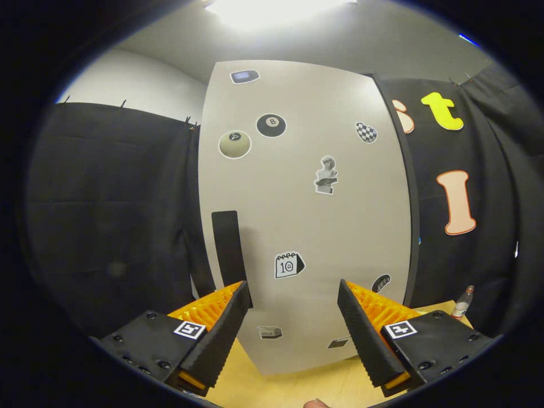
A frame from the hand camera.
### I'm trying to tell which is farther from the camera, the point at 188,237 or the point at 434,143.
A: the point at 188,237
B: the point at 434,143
A

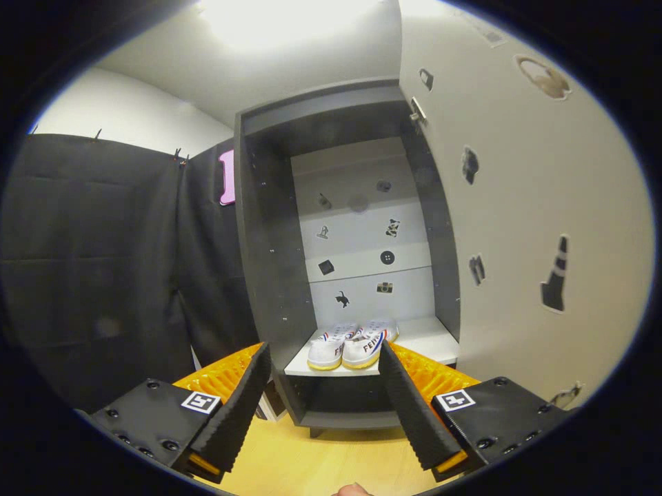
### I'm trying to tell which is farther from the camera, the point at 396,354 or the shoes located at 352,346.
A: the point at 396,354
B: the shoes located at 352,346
B

